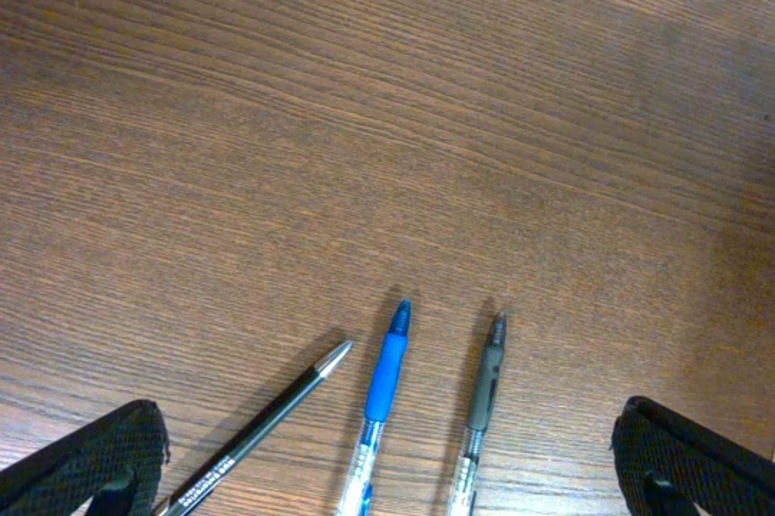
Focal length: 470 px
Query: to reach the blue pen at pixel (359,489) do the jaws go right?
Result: No.
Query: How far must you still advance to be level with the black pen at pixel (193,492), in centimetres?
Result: Roughly 6.8 centimetres.
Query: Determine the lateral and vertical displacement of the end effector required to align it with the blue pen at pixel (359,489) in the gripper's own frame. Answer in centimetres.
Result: 1.7 centimetres left; 12.0 centimetres down.
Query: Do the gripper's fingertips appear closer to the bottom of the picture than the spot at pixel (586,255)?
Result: Yes.
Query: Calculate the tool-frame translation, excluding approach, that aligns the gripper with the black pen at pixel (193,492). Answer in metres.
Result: 0.090 metres left; 0.112 metres down.
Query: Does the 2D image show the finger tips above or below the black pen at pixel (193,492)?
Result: Above.
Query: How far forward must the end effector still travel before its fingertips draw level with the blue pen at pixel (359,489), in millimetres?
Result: Roughly 77 millimetres.
